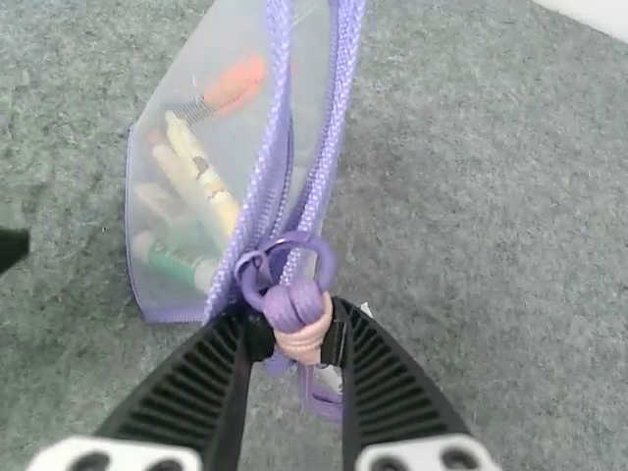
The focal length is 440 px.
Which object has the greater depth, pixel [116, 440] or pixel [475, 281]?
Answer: pixel [475, 281]
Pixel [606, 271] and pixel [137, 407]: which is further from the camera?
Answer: pixel [606, 271]
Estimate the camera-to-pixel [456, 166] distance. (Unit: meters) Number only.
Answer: 0.311
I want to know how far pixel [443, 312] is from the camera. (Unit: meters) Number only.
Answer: 0.284
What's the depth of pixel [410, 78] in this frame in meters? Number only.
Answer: 0.321
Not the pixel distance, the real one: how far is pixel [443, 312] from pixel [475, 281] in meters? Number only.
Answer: 0.032
